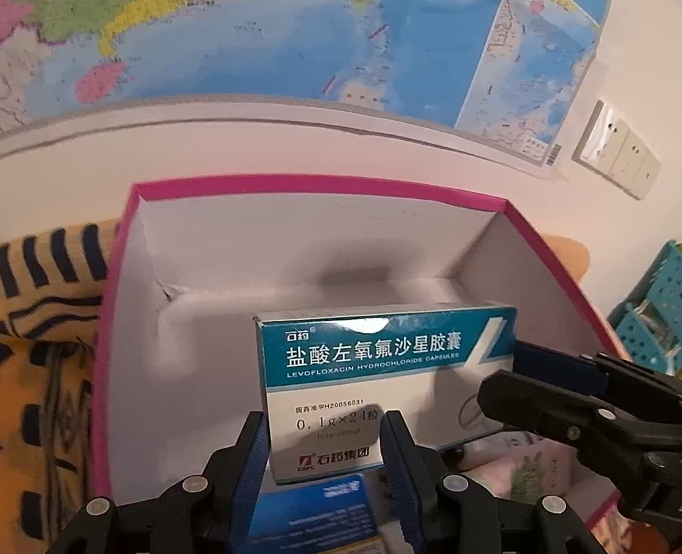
**Question:** From the point at (74,450), how far is the point at (457,433), in cm? Roughly is fine.
**Answer:** 22 centimeters.

**Question:** Depth check: which is nearer the camera, the point at (427,405) or the point at (144,375)?
**Answer:** The point at (427,405).

**Question:** Measure how far the point at (537,376) and the point at (144,375) are from each other. Measure in cm. Roughly is fine.
**Answer:** 21 centimeters.

**Question:** Say whether the point at (74,450) sits closer to the lens than the point at (561,217) does.
**Answer:** Yes.

